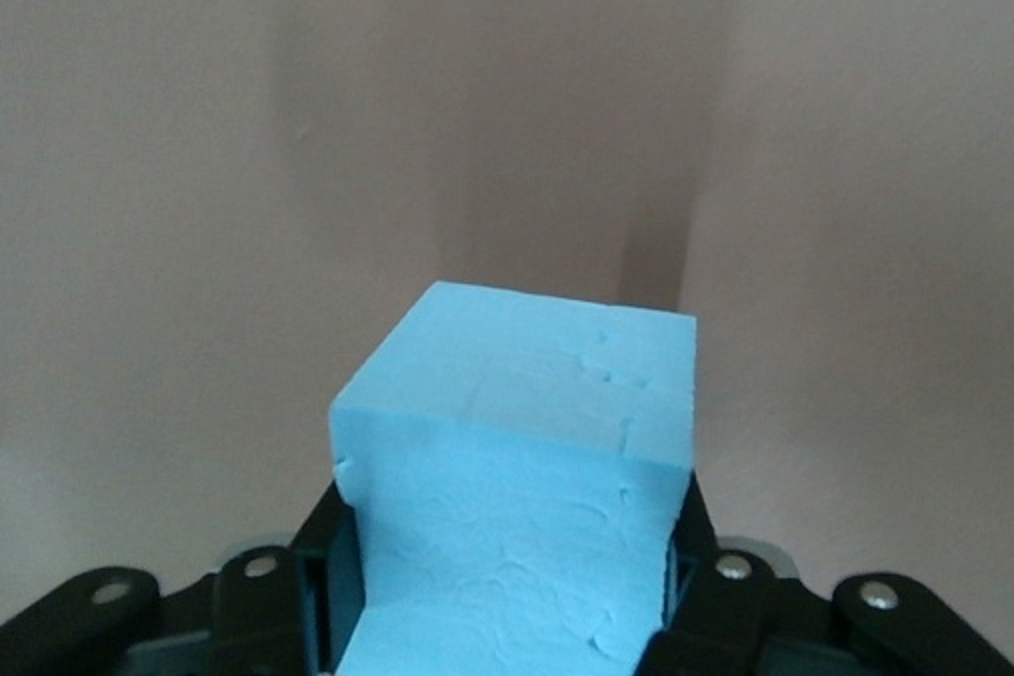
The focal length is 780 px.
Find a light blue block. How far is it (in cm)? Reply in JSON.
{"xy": [513, 433], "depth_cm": 12.7}
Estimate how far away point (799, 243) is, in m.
0.194
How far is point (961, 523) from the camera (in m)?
0.202
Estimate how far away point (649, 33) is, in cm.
19.0
